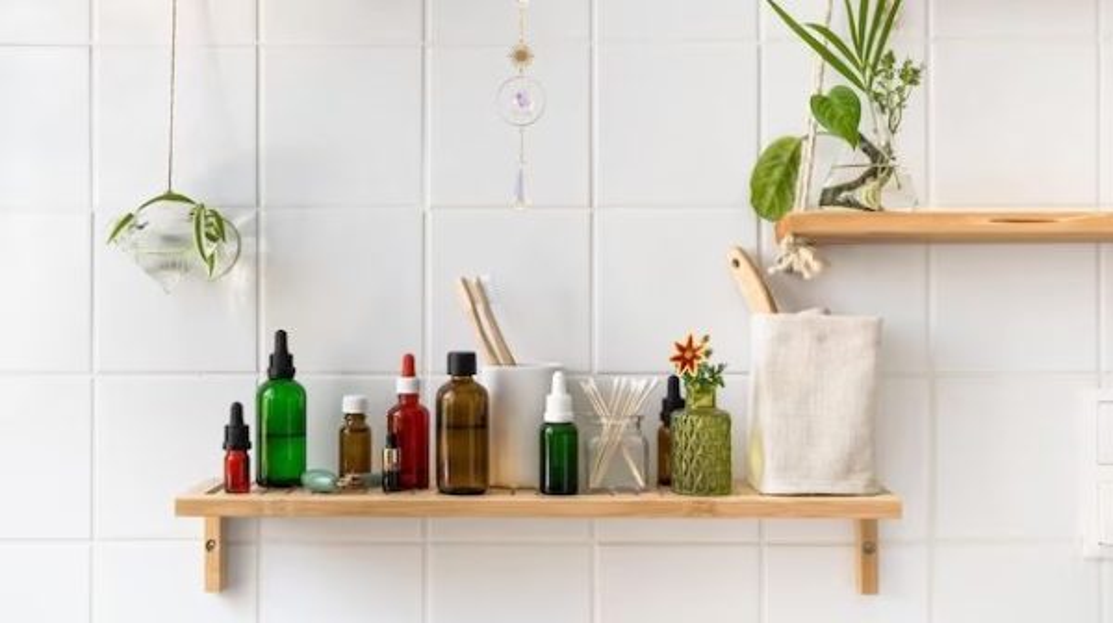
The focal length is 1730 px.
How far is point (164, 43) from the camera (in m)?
1.66
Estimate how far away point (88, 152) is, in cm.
165.8
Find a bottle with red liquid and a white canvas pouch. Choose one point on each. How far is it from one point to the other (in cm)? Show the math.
Bottle with red liquid: at (410, 429), depth ~ 157.7 cm
White canvas pouch: at (813, 403), depth ~ 154.2 cm
Difference in the image plane ~ 36.2 cm
Depth difference = 157.7 - 154.2 = 3.5 cm
Straight-line distance = sqrt(difference in the image plane**2 + depth difference**2) = sqrt(36.2**2 + 3.5**2) = 36.4 cm
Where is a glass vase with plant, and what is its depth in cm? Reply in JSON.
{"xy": [700, 423], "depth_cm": 155.0}
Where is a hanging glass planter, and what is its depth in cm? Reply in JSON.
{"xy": [177, 240], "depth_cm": 160.5}
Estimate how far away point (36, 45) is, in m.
1.66
